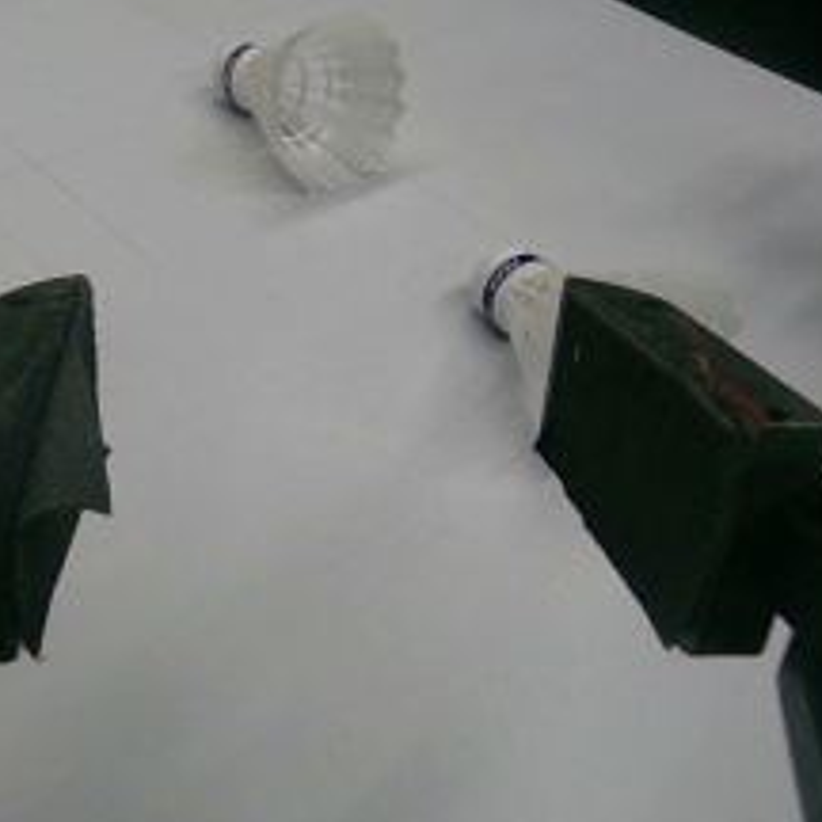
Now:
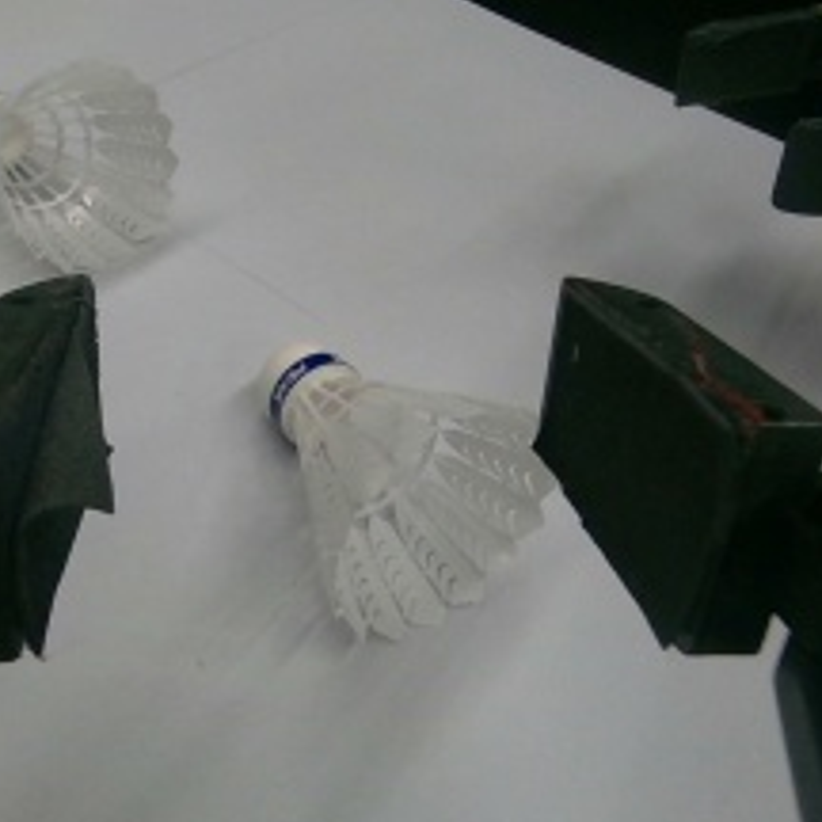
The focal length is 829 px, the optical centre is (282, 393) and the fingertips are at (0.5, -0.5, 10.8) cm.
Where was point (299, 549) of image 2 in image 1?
[504, 406]
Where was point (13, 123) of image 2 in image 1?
[272, 70]
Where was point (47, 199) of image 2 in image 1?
[290, 135]
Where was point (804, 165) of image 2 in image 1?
out of view
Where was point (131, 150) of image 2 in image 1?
[365, 98]
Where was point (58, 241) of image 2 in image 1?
[302, 167]
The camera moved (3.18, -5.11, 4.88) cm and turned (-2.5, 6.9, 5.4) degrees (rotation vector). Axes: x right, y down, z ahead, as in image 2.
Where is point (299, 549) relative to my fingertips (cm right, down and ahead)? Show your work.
Same point in image 1: (504, 406)
Lens distortion: small
Without the rotation = (504, 406) rotated by (2.5, -6.9, -5.4) degrees = (399, 354)
Shift in y = 354 - 549 = -195 px
Pixels from centre = 354 - 393 = -39 px
Depth = (focal length * move down - pixels from centre * move ahead) / shift = (829 * (-5.11) - (-39) * 4.88) / (-195) = (-4236.19 - (-190.32)) / (-195) = -4045.87 / (-195) = 20.7 cm
Right of the camera = (x - centre x) * depth / focal length = (299 - 282) * 20.7 / 829 = 0.4 cm
Down from the camera = (y - centre y) * depth / focal length = (549 - 393) * 20.7 / 829 = 3.9 cm
Offset = (right, down, depth) - fingertips = (0.4, 3.9, 20.7) - (0.5, -0.5, 10.8) = (-0.1, 4.4, 9.9) cm
Between the fingers? no
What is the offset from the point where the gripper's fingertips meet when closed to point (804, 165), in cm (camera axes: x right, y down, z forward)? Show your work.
Same point in image 1: out of view, so can't triangulate
Depth: about 20.0 cm
Right of the camera = (x - centre x) * depth / focal length = (804 - 282) * 20.0 / 829 = 12.6 cm
Down from the camera = (y - centre y) * depth / focal length = (165 - 393) * 20.0 / 829 = -5.5 cm
Offset = (right, down, depth) - fingertips = (12.6, -5.5, 20.0) - (0.5, -0.5, 10.8) = (12.1, -5.0, 9.2) cm
Between the fingers? no
